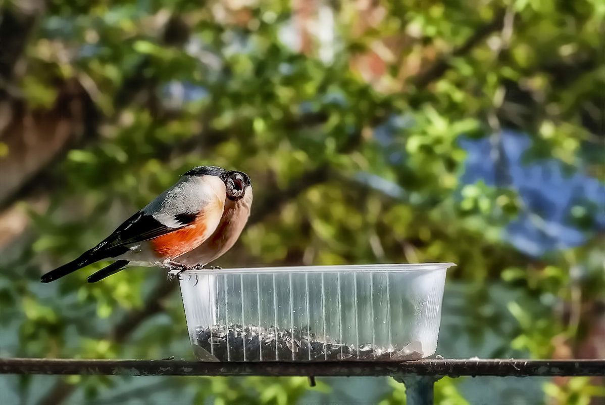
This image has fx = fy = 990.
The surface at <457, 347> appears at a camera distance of 89.2 centimetres.
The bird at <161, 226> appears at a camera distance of 66.4 centimetres.
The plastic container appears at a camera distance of 61.6 centimetres.
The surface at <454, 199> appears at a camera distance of 88.6 centimetres.
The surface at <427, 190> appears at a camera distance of 88.6 centimetres.
